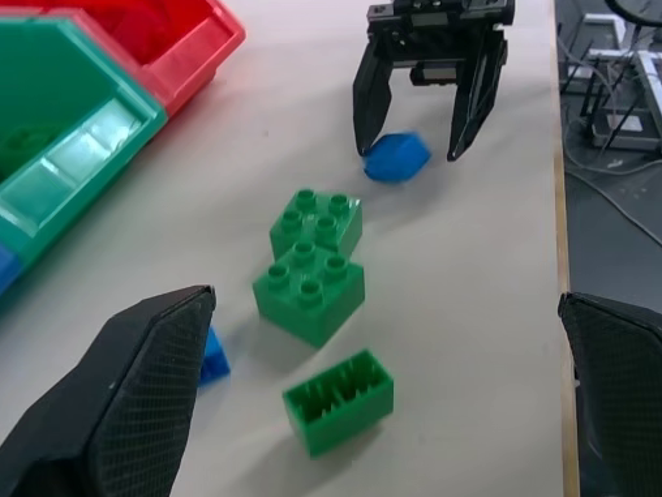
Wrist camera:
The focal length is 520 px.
Query: What depth does the camera see the spot at 640,312 at?
Result: 8.1 cm
Query: Measured from the camera, is the spot at 213,13 farther than the spot at 452,474?
Result: Yes
Query: Tell me the distance from the viewpoint to the spot at 323,328.
Result: 19.4 cm
Query: From the camera, how far is the spot at 323,105?
Result: 34.5 cm
Query: Tell me if the spot at 185,145 is beyond 47 cm from the camera.
Result: No
Query: Estimate the distance between the camera and the spot at 150,365.
Result: 7.1 cm
